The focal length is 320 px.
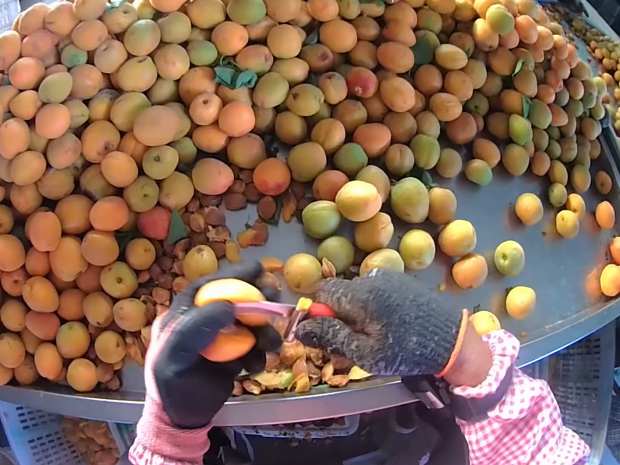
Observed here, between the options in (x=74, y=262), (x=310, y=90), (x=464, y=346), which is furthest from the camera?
(x=310, y=90)

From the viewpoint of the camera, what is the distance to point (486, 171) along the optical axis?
0.408m

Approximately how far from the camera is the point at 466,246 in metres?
0.344

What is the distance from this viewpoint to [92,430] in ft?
1.709

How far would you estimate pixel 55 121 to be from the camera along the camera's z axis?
0.813 feet

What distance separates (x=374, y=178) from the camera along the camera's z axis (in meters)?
0.368

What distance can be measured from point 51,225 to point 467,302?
52.4 centimetres

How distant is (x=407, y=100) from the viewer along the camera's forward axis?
380 millimetres

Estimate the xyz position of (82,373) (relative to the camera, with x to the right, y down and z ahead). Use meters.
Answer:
(-0.261, 0.164, 0.268)

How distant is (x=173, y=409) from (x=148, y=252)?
0.692 feet

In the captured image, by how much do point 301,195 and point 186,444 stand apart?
30.7 centimetres

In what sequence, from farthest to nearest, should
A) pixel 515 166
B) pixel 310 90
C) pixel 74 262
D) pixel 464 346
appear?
pixel 515 166
pixel 310 90
pixel 74 262
pixel 464 346

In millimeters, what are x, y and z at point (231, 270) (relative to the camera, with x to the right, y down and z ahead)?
(-63, 30, 247)

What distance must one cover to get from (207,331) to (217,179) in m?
0.223

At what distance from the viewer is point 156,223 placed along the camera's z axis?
1.148 ft

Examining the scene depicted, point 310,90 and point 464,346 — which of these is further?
point 310,90

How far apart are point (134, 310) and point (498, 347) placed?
36.4 centimetres

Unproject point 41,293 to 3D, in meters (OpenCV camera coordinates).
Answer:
(-0.304, 0.065, 0.258)

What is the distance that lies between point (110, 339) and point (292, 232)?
26.0 cm

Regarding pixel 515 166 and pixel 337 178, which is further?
pixel 515 166

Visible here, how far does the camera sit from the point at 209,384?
201 mm

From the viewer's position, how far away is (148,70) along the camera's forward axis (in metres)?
0.309

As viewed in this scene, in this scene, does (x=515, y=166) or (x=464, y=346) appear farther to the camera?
(x=515, y=166)
